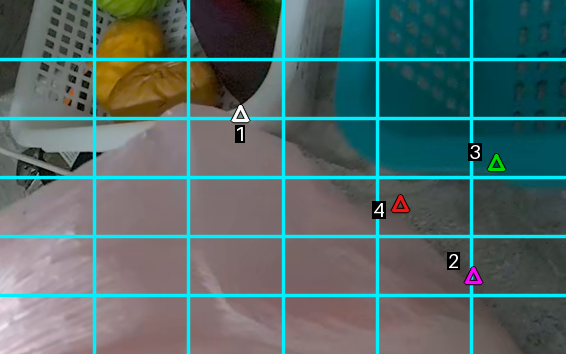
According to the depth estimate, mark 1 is 25.5 centimeters from the camera.
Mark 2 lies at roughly 29.6 centimeters from the camera.
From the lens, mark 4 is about 32.1 centimeters away.
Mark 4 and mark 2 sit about 5.0 centimeters from each other.
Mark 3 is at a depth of 20.1 centimeters.
